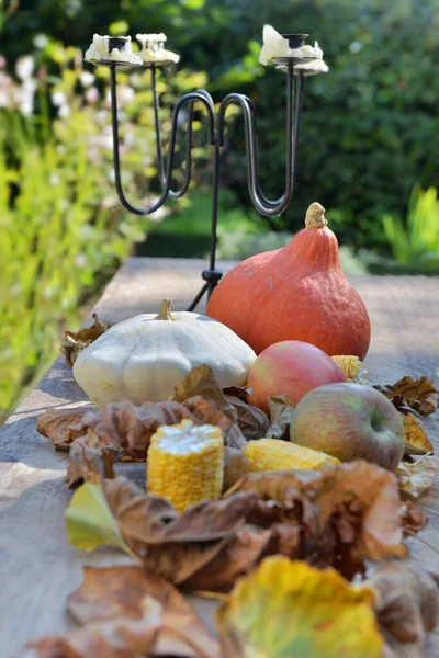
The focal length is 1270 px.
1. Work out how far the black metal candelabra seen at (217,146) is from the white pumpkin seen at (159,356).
~32.2 centimeters
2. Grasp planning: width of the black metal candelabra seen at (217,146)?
~24.4 centimeters
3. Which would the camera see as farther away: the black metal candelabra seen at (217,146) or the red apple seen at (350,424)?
the black metal candelabra
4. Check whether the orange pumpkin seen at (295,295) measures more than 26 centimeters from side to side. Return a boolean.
false
